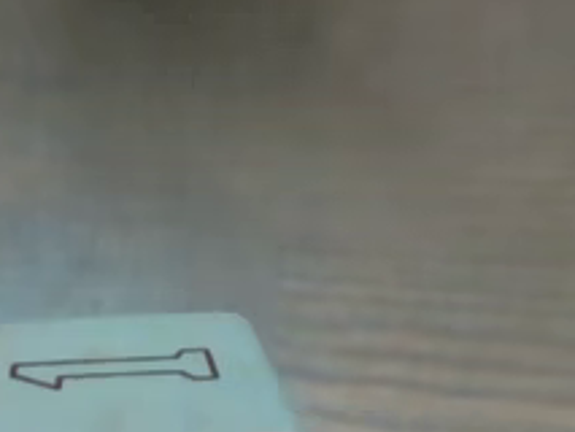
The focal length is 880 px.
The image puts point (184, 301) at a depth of 25.9cm.
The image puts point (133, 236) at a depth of 25.5cm.
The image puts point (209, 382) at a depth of 7.9cm.
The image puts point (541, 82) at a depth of 28.8cm.
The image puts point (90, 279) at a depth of 25.1cm.
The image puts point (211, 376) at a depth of 8.0cm.
